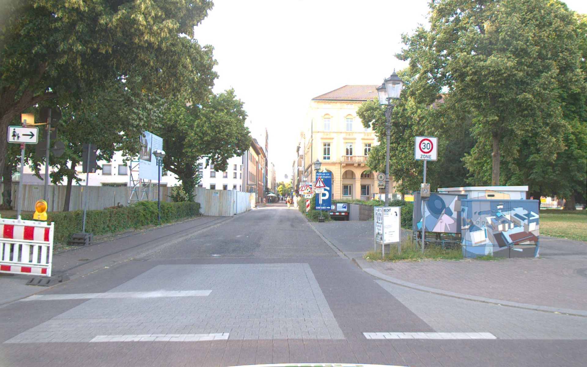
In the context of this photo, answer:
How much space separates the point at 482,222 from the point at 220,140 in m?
24.5

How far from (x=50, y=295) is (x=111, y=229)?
11057mm

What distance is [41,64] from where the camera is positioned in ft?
37.1

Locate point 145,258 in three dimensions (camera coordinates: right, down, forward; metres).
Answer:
(-4.27, 2.08, 13.79)

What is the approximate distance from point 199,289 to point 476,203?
7.32m

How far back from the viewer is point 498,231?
12297 mm

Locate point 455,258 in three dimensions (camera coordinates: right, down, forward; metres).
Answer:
(3.89, 1.84, 12.20)

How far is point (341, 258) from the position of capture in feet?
43.8

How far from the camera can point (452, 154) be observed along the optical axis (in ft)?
169

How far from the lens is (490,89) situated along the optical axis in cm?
2241

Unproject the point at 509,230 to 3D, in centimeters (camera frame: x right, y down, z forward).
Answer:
(529, 118, 1237)

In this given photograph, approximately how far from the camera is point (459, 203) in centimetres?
1328

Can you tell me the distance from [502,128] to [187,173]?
22.8 metres

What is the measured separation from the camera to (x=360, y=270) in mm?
11210

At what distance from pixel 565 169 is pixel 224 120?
22.4 meters

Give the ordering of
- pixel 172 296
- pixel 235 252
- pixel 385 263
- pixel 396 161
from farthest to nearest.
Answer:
pixel 396 161, pixel 235 252, pixel 385 263, pixel 172 296

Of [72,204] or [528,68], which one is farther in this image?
[72,204]

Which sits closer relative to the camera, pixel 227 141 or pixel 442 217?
pixel 442 217

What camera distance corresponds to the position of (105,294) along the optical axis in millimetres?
8374

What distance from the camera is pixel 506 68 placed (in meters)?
21.2

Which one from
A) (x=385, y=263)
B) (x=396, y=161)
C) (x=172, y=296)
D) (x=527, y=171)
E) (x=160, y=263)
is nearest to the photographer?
(x=172, y=296)

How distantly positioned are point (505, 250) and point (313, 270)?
504 centimetres
